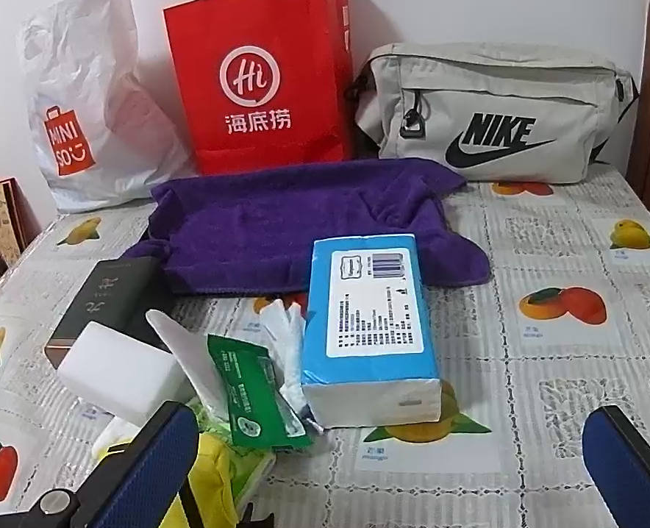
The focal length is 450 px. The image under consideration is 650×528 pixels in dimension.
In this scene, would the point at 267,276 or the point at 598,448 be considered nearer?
the point at 598,448

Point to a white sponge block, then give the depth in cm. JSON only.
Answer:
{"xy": [120, 373], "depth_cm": 27.9}

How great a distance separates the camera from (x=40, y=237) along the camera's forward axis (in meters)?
0.630

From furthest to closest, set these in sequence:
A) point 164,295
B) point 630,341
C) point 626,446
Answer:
point 164,295 → point 630,341 → point 626,446

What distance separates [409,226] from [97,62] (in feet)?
1.532

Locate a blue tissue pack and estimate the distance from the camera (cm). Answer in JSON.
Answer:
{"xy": [370, 327], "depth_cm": 30.8}

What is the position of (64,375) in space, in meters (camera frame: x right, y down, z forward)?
(-0.189, 0.076, 0.278)

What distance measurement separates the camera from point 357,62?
0.648m

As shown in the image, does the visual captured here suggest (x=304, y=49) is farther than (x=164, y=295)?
Yes

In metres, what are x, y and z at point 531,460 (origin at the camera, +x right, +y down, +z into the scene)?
(0.136, 0.134, 0.261)

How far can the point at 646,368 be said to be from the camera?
0.299 metres

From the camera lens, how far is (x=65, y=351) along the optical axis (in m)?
0.331

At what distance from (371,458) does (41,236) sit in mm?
632

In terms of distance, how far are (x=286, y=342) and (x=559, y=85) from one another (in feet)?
1.556

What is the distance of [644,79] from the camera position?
563 mm

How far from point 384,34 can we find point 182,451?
2.170ft

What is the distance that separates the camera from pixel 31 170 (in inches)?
33.11

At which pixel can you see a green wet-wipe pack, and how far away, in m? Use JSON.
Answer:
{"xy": [252, 394], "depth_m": 0.311}

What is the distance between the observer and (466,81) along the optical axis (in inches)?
20.45

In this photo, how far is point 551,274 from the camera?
0.410 meters
